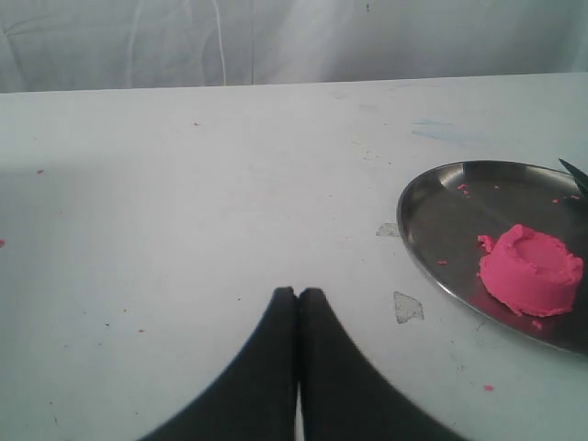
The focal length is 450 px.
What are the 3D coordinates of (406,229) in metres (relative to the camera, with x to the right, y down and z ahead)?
(0.104, 0.026, 0.413)

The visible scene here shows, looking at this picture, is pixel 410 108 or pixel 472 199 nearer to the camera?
pixel 472 199

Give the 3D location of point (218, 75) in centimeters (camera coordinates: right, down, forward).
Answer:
(-12.0, -20.0, 72.8)

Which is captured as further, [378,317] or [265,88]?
[265,88]

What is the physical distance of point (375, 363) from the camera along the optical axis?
29.6 centimetres

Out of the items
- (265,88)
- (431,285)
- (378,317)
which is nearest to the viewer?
(378,317)

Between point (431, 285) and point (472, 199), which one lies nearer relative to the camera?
point (431, 285)

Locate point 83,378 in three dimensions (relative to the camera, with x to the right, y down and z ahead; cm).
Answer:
(-12.4, 10.6, 27.1)

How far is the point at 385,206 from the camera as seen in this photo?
1.480ft

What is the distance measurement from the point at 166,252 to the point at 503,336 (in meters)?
0.26

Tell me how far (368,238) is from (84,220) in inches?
9.92

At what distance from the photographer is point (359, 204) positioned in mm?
452

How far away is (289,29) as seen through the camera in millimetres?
712

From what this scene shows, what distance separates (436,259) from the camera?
38.5 centimetres

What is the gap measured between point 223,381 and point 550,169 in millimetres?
519

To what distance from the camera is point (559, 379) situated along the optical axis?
0.30 metres

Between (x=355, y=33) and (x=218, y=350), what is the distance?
23.50 inches

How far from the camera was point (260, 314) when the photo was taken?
12.62 inches

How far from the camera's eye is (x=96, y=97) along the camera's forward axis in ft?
2.16

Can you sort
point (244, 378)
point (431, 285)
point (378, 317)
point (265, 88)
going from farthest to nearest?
point (265, 88), point (431, 285), point (378, 317), point (244, 378)

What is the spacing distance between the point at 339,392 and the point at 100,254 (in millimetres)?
335

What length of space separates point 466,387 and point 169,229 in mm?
261

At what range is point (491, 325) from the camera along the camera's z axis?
0.33 meters
